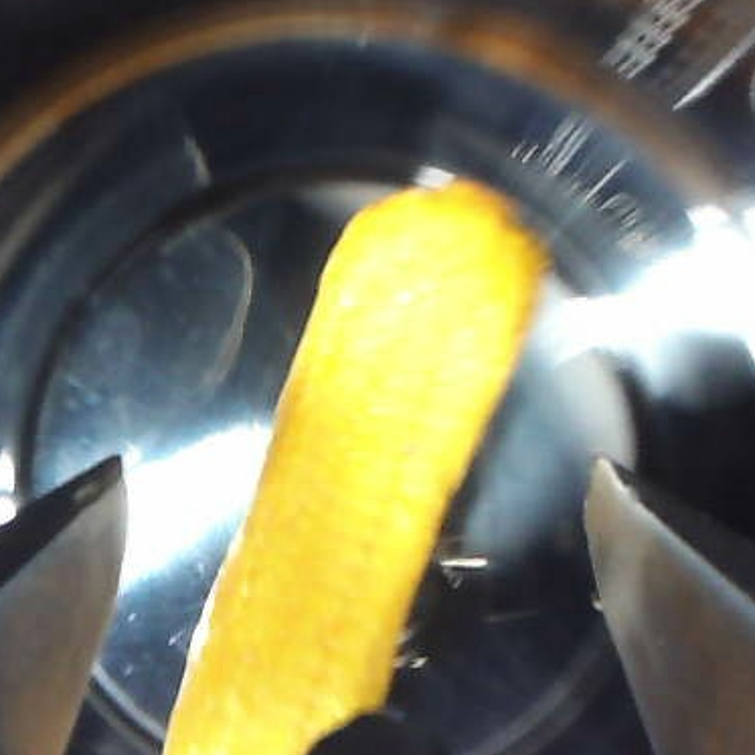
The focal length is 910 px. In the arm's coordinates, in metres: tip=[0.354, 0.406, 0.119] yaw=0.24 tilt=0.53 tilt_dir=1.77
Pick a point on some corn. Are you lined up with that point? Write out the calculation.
Corn: pixel (417, 324)
Going straight down, the gripper lands at: (357, 476)
Error right in the image ≈ 0.009 m
Error up in the image ≈ 0.025 m
Image right, in the arm's axes = (cos(yaw), sin(yaw)) = (cos(0.24), sin(0.24)) = (0.971, 0.238)
Image up, in the arm's axes = (-sin(yaw), cos(yaw)) = (-0.238, 0.971)
Move = error right · image right + error up · image up = 0.009 · (0.971, 0.238) + 0.025 · (-0.238, 0.971) = (0.003, 0.026) m
Goal = tip + move = (0.354, 0.406) + (0.003, 0.026) = (0.357, 0.432) m
Length of the move = √(0.003² + 0.026²) = 0.026 m
Lined up (within 0.02 m)? 0.026 ≥ 0.02, so no
